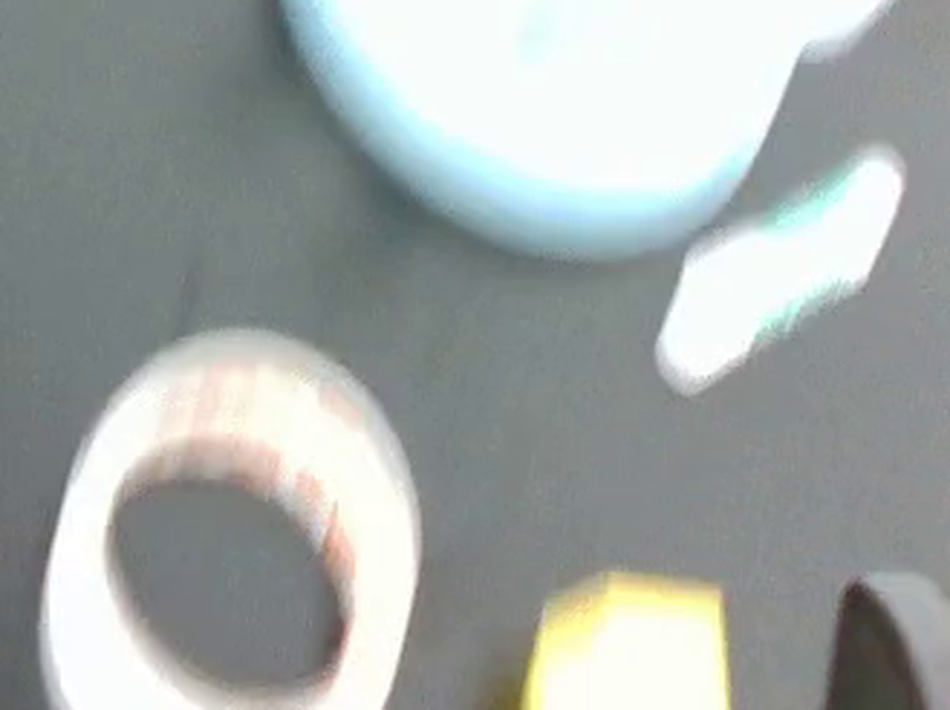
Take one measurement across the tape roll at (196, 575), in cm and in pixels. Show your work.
Physical span ≈ 10.0 cm
Opposite edges: (53, 540), (406, 628)
Span in pixels = sqrt((406 - 53)^2 + (628 - 540)^2) = 364 px
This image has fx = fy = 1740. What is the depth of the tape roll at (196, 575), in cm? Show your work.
Depth = focal length * physical span / span in pixels = 1740 * 10.0 / 364 = 47.8 cm
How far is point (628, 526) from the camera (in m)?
0.544
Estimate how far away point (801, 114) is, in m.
0.646
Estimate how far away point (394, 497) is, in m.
0.492
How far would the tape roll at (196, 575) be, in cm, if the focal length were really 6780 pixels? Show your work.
Depth = focal length * physical span / span in pixels = 6780 * 10.0 / 364 = 186.3 cm
